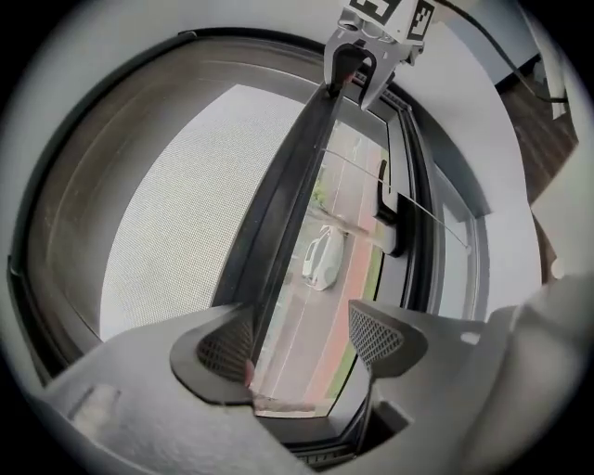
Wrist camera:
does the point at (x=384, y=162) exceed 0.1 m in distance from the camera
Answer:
Yes
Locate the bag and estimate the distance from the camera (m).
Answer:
I can't tell, because I don't see any bag.
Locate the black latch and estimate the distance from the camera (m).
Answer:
(x=388, y=209), 0.196 m
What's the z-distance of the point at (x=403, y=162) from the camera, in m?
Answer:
It's 0.231 m away.
